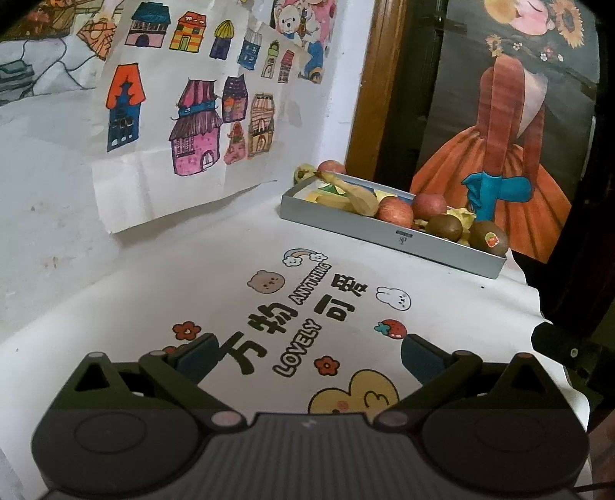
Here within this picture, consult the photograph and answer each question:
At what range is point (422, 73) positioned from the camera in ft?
2.215

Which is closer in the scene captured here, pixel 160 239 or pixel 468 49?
pixel 160 239

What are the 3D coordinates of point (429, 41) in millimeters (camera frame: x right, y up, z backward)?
(369, 698, -613)

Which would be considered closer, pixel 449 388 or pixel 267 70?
pixel 449 388

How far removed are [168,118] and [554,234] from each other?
112.0cm

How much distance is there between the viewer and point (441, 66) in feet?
2.108

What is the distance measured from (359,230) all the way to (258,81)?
26.5cm

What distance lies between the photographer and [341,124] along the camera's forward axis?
64.7 centimetres

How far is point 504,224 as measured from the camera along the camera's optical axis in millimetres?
790

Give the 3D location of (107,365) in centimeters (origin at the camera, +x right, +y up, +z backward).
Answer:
(-6.5, -3.2, -7.1)

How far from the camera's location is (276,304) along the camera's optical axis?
0.823 ft

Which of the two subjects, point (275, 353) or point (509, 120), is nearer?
point (275, 353)

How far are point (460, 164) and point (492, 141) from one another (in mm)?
140

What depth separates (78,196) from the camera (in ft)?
0.574

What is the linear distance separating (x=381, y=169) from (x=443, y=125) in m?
0.256

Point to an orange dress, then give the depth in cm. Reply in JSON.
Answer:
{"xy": [499, 162], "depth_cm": 71.1}

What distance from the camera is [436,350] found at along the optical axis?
0.367 ft

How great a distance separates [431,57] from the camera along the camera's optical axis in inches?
25.18
